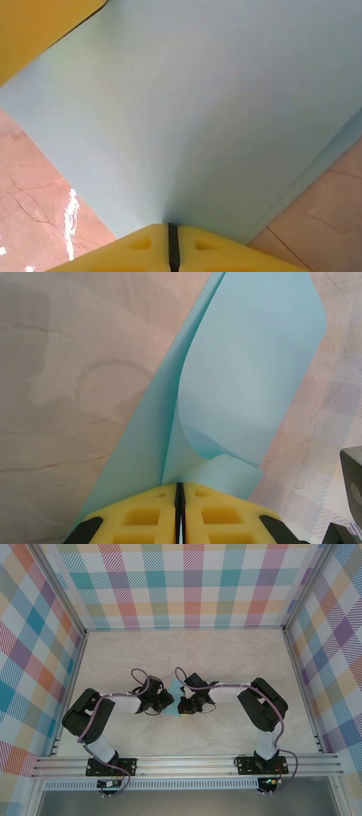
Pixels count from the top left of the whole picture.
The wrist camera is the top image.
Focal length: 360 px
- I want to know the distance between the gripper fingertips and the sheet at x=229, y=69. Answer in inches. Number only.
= 1.9
